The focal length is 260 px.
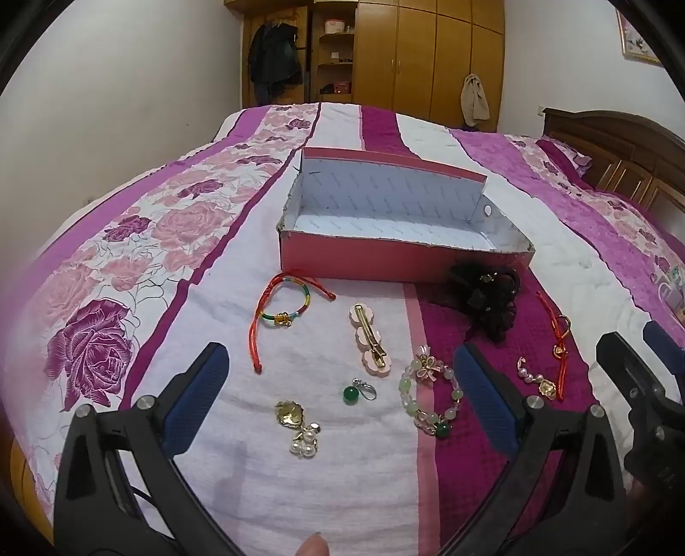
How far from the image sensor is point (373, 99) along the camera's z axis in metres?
2.170

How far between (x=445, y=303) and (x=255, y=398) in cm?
17.6

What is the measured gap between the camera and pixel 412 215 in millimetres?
375

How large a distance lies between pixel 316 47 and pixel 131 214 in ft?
9.959

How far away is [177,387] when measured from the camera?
0.221ft

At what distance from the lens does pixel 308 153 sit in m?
0.317

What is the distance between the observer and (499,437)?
5.7 cm

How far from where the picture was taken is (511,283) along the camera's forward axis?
198 millimetres

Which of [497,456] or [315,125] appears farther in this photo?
[315,125]

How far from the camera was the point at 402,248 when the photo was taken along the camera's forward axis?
21.7cm

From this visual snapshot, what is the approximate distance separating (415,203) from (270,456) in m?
0.356

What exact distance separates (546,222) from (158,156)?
7.343 feet

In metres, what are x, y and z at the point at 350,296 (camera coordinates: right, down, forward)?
(0.011, 0.021, 0.226)

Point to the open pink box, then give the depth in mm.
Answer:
(364, 261), 229 mm

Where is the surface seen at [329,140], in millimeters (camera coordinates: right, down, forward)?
(-29, -475, 864)

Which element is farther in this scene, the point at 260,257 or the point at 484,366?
the point at 260,257

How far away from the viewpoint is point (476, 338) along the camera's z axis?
192 mm

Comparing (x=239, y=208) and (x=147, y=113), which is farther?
(x=147, y=113)
